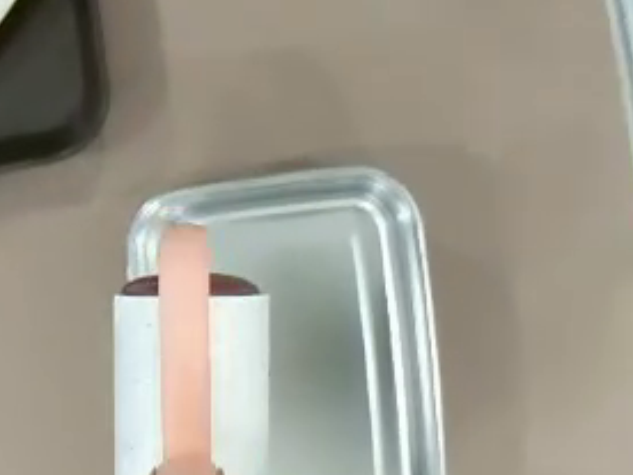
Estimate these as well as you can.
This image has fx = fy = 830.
Q1. camera to the roller at (191, 372) distance pls
Give it in cm.
A1. ~17.3 cm

Q2. camera to pixel (324, 324) distance pls
Give it in cm.
A2. ~40.5 cm

Q3. camera to pixel (83, 297) distance pls
Give it in cm.
A3. ~40.9 cm

Q4. camera to pixel (347, 343) distance pls
Give it in cm.
A4. ~40.5 cm

Q5. camera to pixel (404, 466) distance pls
Give it in cm.
A5. ~40.1 cm

